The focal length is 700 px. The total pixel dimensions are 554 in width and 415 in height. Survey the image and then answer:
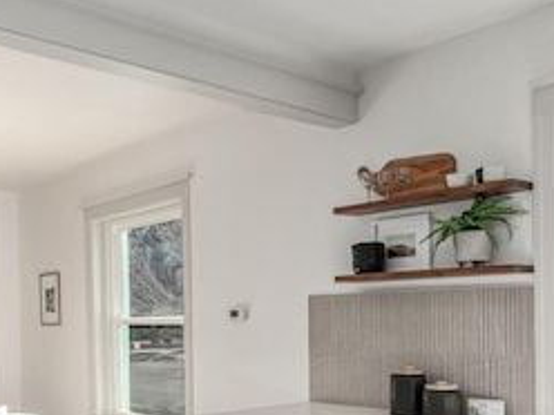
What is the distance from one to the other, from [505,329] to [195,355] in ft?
6.72

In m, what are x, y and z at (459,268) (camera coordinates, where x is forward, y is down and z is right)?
(2.95, 0.26, 0.73)

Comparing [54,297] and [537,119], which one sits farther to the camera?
[54,297]

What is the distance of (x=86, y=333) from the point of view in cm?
525

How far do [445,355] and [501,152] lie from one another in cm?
88

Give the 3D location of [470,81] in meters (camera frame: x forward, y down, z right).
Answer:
(3.17, -0.52, 0.80)

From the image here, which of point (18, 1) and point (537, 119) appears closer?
point (18, 1)

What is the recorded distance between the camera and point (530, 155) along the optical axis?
2.95m

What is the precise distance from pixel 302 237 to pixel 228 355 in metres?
0.90

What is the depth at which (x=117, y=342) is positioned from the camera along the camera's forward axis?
513cm

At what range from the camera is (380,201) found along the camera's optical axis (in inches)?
128

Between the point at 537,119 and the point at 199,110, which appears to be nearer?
the point at 537,119

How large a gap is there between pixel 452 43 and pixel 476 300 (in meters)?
1.12

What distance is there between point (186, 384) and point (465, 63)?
250 centimetres

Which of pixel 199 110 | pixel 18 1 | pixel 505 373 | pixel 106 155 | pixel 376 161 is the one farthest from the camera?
pixel 106 155

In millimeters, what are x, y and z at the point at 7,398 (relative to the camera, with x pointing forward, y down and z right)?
(6026, 1755, -2480)

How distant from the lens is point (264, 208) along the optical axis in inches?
156

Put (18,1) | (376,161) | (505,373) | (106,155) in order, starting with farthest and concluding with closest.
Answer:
(106,155)
(376,161)
(505,373)
(18,1)

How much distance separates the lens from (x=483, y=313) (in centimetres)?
299

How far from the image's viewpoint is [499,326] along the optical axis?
2942mm

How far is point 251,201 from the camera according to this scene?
13.3ft

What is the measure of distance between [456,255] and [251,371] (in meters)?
1.48

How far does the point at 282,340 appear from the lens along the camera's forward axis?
378cm
